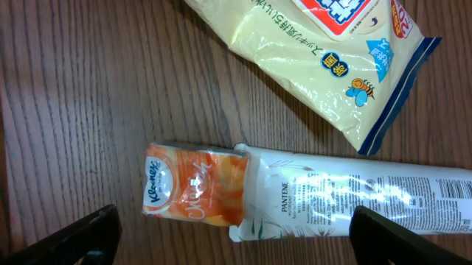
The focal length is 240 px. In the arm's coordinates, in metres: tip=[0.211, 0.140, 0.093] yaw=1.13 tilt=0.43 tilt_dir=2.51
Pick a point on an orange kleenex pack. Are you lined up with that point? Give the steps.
Orange kleenex pack: pixel (193, 191)
Going straight down, the gripper lands at: (225, 181)
Offset right in the image ≈ -0.021 m
Offset up in the image ≈ -0.007 m
Image right, in the arm's axes = (cos(yaw), sin(yaw)) = (cos(1.13), sin(1.13)) = (0.427, 0.904)
Image up, in the arm's axes = (-sin(yaw), cos(yaw)) = (-0.904, 0.427)
Move = offset right × image right + offset up × image up = -0.021 × (0.427, 0.904) + (-0.007) × (-0.904, 0.427) = (-0.003, -0.022) m
New position = tip + move = (0.211, 0.140) + (-0.003, -0.022) = (0.208, 0.118) m
Distance to move = √((-0.003)² + (-0.022)²) = 0.022 m
Lined up (within 0.02 m)? 0.022 ≥ 0.02, so no
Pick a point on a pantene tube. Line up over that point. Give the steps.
Pantene tube: pixel (369, 199)
Going straight down, the gripper lands at: (225, 181)
Offset right in the image ≈ 0.102 m
Offset up in the image ≈ -0.014 m
Image right, in the arm's axes = (cos(yaw), sin(yaw)) = (cos(1.13), sin(1.13)) = (0.427, 0.904)
Image up, in the arm's axes = (-sin(yaw), cos(yaw)) = (-0.904, 0.427)
Move = offset right × image right + offset up × image up = 0.102 × (0.427, 0.904) + (-0.014) × (-0.904, 0.427) = (0.056, 0.086) m
New position = tip + move = (0.211, 0.140) + (0.056, 0.086) = (0.267, 0.226) m
Distance to move = √(0.056² + 0.086²) = 0.103 m
Lined up before the move (within 0.02 m)? 0.103 ≥ 0.02, so no
